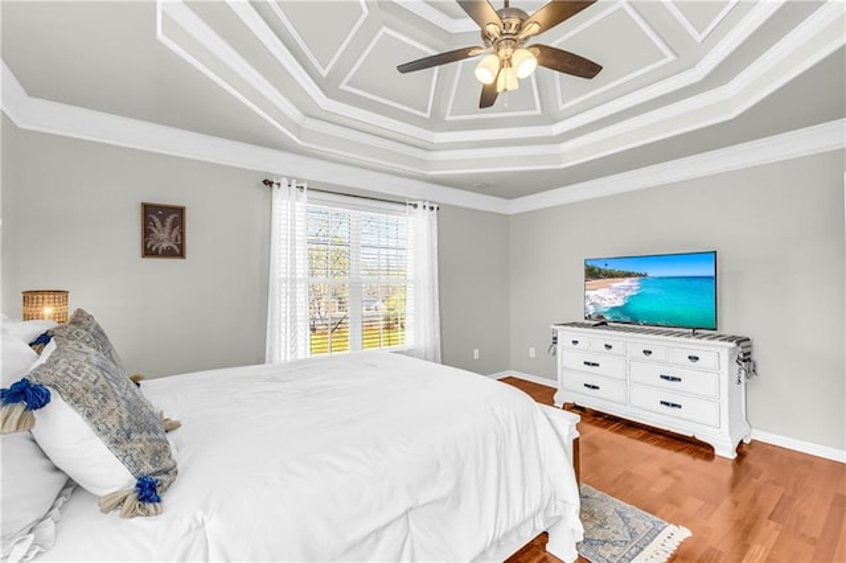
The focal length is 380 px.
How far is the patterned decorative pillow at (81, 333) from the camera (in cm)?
150.7
